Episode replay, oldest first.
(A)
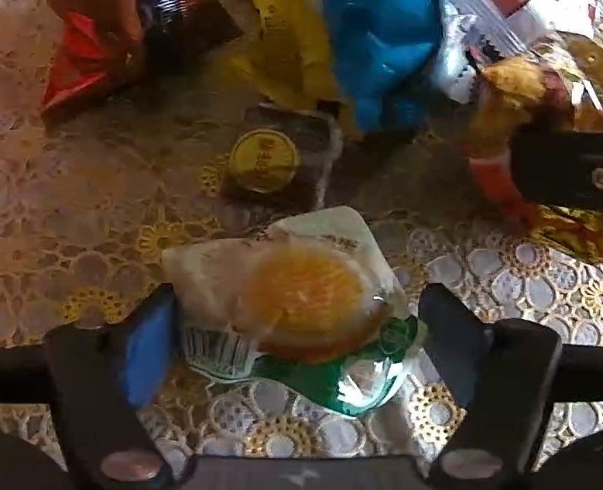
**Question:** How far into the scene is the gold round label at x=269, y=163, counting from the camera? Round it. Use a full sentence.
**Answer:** Measured from the camera, the gold round label at x=269, y=163 is 17 cm away.

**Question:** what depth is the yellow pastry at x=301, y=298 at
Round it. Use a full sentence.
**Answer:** The yellow pastry at x=301, y=298 has a depth from the camera of 14 cm.

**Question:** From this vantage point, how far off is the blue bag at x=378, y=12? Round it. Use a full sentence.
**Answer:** In camera coordinates, the blue bag at x=378, y=12 has a depth of 16 cm.

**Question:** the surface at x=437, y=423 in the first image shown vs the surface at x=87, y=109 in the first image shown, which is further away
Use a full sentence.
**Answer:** Of the surface at x=437, y=423 in the first image shown and the surface at x=87, y=109 in the first image shown, the camera is farther from the surface at x=87, y=109 in the first image shown.

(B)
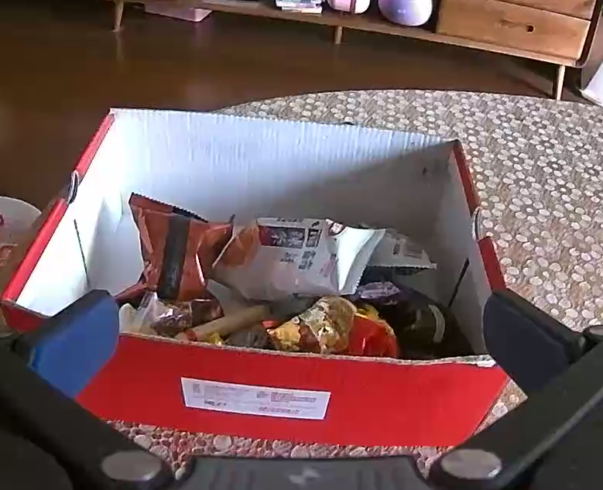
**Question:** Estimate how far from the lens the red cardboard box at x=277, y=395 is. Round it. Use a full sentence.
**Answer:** Looking through the camera, the red cardboard box at x=277, y=395 is about 30 cm away.

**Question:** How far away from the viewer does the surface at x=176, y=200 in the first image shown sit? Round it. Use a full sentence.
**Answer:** Along the camera's viewing axis, the surface at x=176, y=200 in the first image shown is 19 cm out.

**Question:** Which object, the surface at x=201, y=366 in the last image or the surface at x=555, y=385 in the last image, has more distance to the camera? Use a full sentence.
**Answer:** Out of the surface at x=201, y=366 in the last image and the surface at x=555, y=385 in the last image, the one further from the camera is the surface at x=201, y=366 in the last image.

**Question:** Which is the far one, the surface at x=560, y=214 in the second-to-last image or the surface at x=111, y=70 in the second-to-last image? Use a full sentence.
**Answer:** Comparing the surface at x=560, y=214 in the second-to-last image with the surface at x=111, y=70 in the second-to-last image, the object at greater depth is the surface at x=111, y=70 in the second-to-last image.

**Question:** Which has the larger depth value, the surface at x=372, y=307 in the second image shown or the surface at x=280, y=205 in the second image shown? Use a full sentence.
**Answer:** Between the surface at x=280, y=205 in the second image shown and the surface at x=372, y=307 in the second image shown, the one that lies farther from the camera is the surface at x=280, y=205 in the second image shown.

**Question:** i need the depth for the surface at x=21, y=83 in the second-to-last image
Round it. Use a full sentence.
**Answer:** The range from the camera to the surface at x=21, y=83 in the second-to-last image is 20 cm.

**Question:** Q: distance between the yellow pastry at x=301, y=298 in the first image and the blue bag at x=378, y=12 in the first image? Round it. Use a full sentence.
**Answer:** A straight line from the yellow pastry at x=301, y=298 in the first image to the blue bag at x=378, y=12 in the first image would be 8 cm long.

